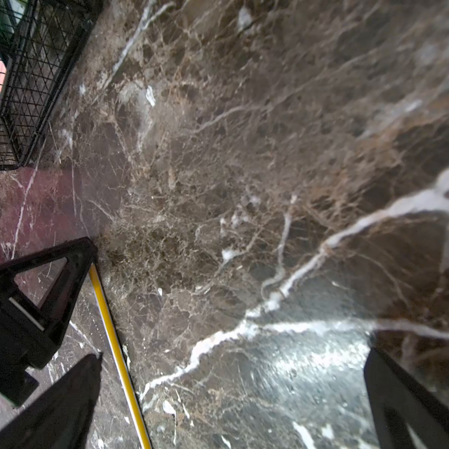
Give the vertical distance between the gripper's pointing direction and the yellow strip in the hand-mounted camera view.
14.2 cm down.
Along the gripper's axis, how far is the yellow strip ahead of the jaws?
6.9 cm.
In this wrist-cam shot, is the yellow strip right of the fingers? Reply YES or NO.
NO.
